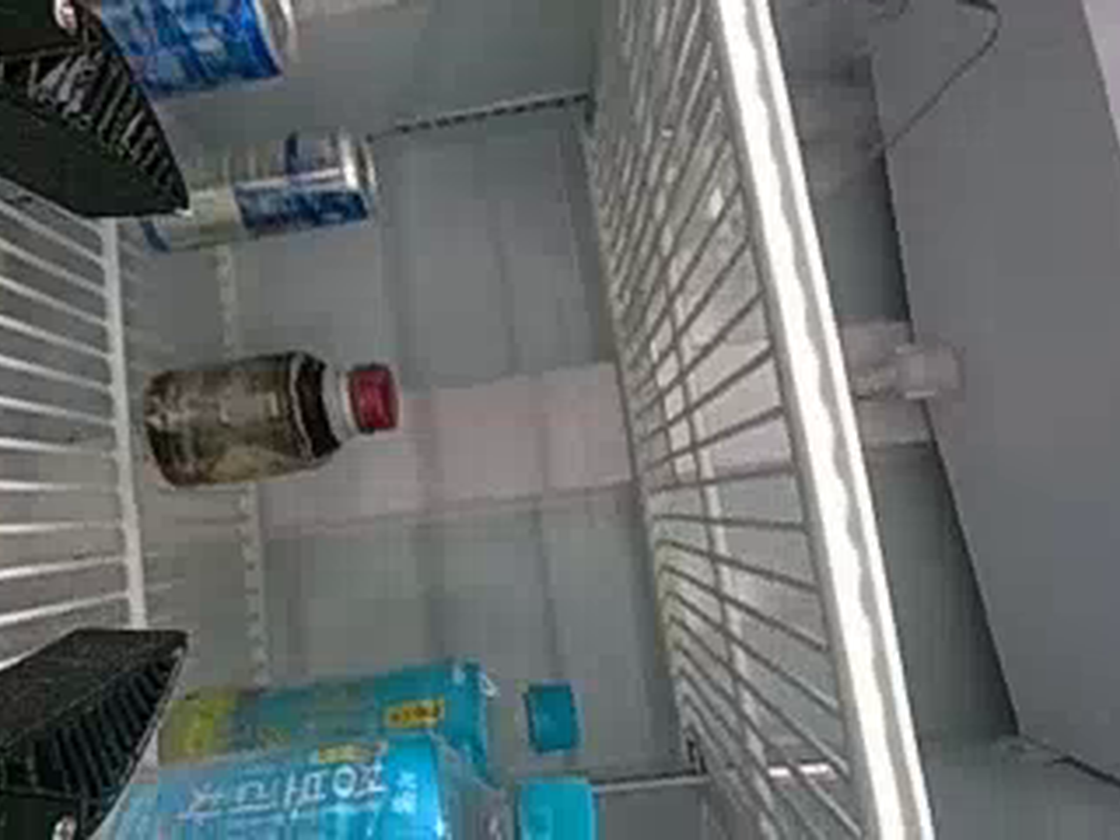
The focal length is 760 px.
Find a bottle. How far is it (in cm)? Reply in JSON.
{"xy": [253, 418], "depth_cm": 39.0}
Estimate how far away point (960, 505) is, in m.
0.48
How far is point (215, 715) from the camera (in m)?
0.37
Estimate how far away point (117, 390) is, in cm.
37.8
